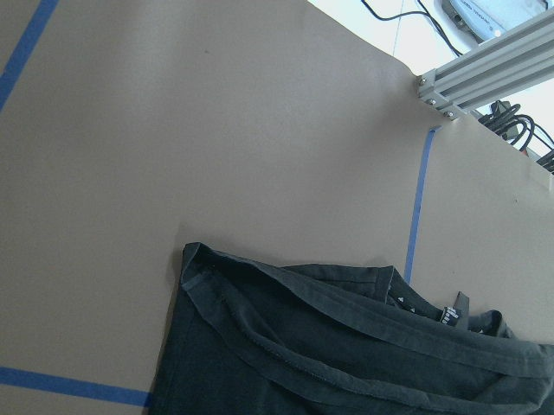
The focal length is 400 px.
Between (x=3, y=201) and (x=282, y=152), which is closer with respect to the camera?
(x=3, y=201)

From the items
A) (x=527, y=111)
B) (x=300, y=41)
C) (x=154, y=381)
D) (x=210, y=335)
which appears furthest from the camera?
(x=527, y=111)

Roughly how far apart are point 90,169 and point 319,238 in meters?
0.208

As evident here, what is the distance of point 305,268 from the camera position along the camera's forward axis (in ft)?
1.220

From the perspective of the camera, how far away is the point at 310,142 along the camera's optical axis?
400 millimetres

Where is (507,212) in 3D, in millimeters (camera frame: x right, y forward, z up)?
(313, 547, -3)

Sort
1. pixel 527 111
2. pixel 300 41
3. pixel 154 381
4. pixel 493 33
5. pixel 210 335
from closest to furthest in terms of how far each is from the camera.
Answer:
1. pixel 154 381
2. pixel 210 335
3. pixel 300 41
4. pixel 493 33
5. pixel 527 111

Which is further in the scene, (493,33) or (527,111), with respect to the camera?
(527,111)

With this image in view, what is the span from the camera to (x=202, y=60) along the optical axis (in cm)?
35.4

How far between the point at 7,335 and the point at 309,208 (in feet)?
0.839

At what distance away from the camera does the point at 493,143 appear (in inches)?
21.76

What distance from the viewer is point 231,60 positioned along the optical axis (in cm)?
36.8

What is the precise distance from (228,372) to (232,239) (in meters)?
0.106

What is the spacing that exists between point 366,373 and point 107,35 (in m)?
0.372

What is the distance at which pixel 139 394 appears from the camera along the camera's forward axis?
0.951 ft

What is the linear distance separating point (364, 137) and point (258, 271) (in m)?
0.197

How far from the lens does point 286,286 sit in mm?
348

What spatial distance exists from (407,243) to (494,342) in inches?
6.80

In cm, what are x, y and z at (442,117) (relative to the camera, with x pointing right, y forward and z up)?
(20.7, 50.4, 11.6)

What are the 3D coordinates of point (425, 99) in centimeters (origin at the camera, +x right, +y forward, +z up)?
(17.7, 48.2, 13.2)

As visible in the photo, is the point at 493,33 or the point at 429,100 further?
the point at 493,33

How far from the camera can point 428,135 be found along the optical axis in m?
0.488

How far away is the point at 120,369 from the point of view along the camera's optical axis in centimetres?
28.6
